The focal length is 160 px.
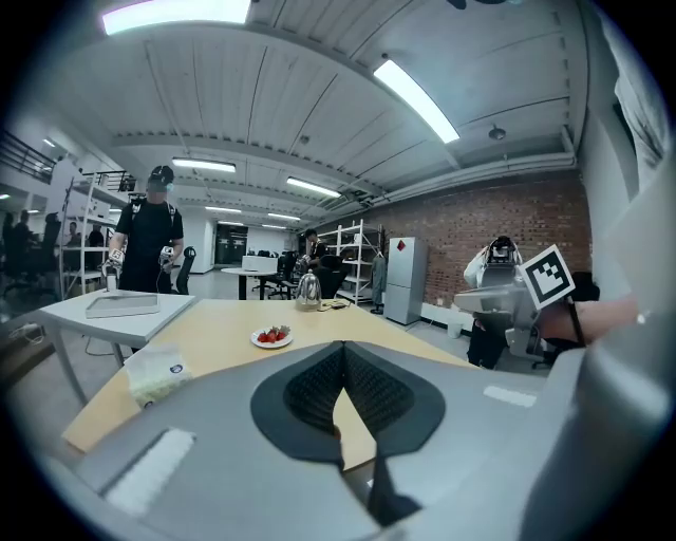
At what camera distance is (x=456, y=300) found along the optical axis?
9.56 inches

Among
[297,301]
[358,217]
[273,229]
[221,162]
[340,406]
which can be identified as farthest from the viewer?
[273,229]

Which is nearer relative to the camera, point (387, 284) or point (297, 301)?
point (297, 301)

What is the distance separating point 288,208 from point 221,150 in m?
3.242

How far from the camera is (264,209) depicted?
495.3cm

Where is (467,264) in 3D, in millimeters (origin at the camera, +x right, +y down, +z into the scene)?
(2074, -14, 2186)

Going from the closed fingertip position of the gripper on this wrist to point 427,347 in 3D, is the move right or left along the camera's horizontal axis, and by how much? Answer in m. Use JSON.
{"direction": "right", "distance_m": 0.326}

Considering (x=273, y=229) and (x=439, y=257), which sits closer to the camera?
(x=439, y=257)

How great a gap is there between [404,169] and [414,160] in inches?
13.85

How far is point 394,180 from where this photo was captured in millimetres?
3105

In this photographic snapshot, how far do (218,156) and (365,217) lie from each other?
3701 millimetres

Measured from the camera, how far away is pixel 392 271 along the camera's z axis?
275.7 cm

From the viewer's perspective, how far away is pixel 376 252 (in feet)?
12.200

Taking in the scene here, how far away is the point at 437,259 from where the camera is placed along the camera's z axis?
8.576ft

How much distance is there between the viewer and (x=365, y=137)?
6.375 feet

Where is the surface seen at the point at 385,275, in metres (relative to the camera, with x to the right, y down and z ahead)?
(0.902, 0.194, 3.103)

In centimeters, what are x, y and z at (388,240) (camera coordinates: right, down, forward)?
(112.3, -58.6, 358.4)

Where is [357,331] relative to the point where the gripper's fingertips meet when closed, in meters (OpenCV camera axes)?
(0.070, 0.237, 0.559)

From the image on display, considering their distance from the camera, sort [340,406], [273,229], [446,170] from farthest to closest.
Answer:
[273,229], [446,170], [340,406]

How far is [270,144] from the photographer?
82.05 inches

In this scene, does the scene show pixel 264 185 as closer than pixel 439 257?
No

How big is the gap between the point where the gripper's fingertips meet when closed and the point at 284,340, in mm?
493

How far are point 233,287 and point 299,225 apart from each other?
2956mm

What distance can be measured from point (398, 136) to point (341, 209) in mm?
3108

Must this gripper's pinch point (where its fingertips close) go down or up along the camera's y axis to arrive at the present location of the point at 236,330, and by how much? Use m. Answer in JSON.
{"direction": "down", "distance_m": 0.203}

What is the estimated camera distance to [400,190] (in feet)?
9.282

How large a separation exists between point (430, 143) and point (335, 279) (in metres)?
2.380
